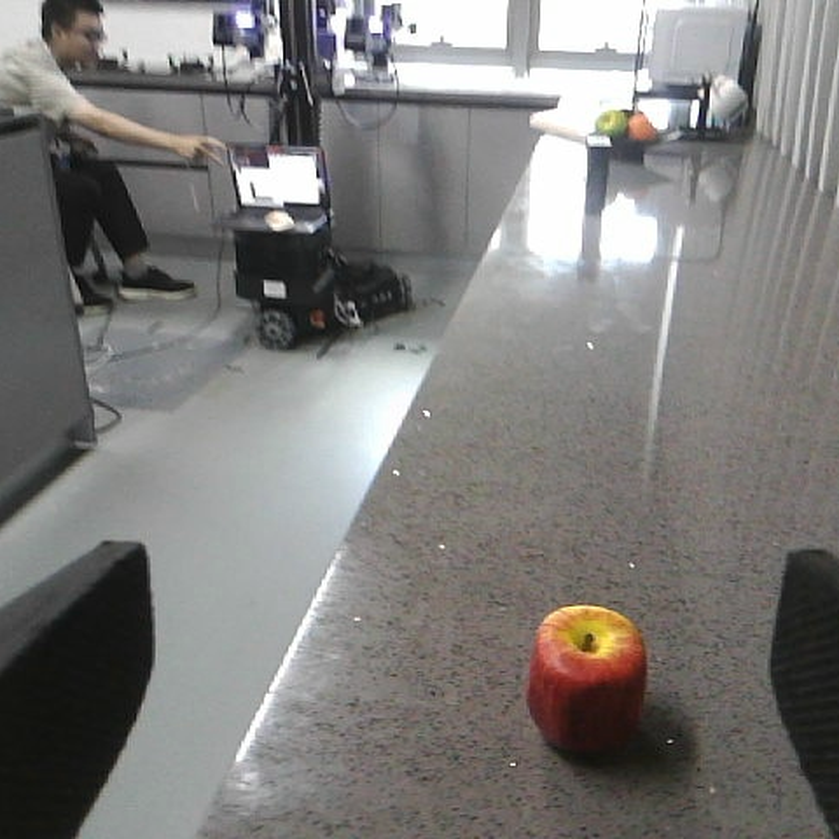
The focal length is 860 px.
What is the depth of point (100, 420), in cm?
267.0
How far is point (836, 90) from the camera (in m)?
1.865
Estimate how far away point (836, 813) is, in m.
0.103
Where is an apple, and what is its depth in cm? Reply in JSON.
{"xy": [588, 672], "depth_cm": 44.3}
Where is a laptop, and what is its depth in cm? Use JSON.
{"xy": [282, 182], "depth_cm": 315.5}
